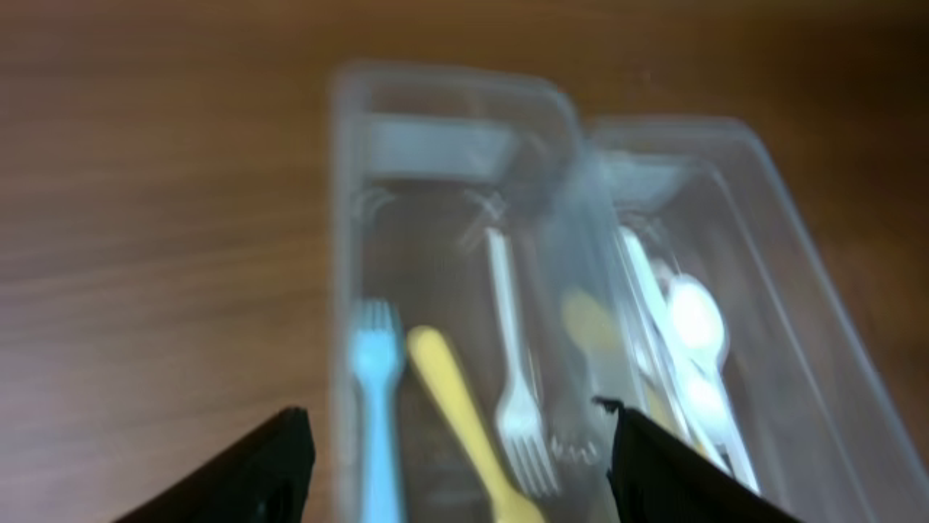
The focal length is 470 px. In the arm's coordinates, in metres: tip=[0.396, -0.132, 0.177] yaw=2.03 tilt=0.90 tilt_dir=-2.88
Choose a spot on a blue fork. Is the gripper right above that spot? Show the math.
Blue fork: at (379, 355)
Going straight down, the gripper lands at: (381, 457)
Offset right in the image ≈ -0.006 m
Offset up in the image ≈ 0.056 m
Image right, in the arm's axes = (cos(yaw), sin(yaw)) = (cos(2.03), sin(2.03)) = (-0.443, 0.896)
Image up, in the arm's axes = (-sin(yaw), cos(yaw)) = (-0.896, -0.443)
Move = offset right × image right + offset up × image up = -0.006 × (-0.443, 0.896) + 0.056 × (-0.896, -0.443) = (-0.048, -0.030) m
Goal = tip + move = (0.396, -0.132) + (-0.048, -0.030) = (0.348, -0.162) m
Length of the move = √((-0.048)² + (-0.030)²) = 0.057 m
Lined up (within 0.02 m)? 0.057 ≥ 0.02, so no
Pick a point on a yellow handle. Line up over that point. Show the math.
Yellow handle: at (430, 350)
Going straight down, the gripper lands at: (381, 457)
Offset right in the image ≈ 0.025 m
Offset up in the image ≈ 0.061 m
Image right, in the arm's axes = (cos(yaw), sin(yaw)) = (cos(2.03), sin(2.03)) = (-0.443, 0.896)
Image up, in the arm's axes = (-sin(yaw), cos(yaw)) = (-0.896, -0.443)
Move = offset right × image right + offset up × image up = 0.025 × (-0.443, 0.896) + 0.061 × (-0.896, -0.443) = (-0.066, -0.005) m
Goal = tip + move = (0.396, -0.132) + (-0.066, -0.005) = (0.330, -0.137) m
Length of the move = √((-0.066)² + (-0.005)²) = 0.066 m
Lined up already (within 0.02 m)? 0.066 ≥ 0.02, so no
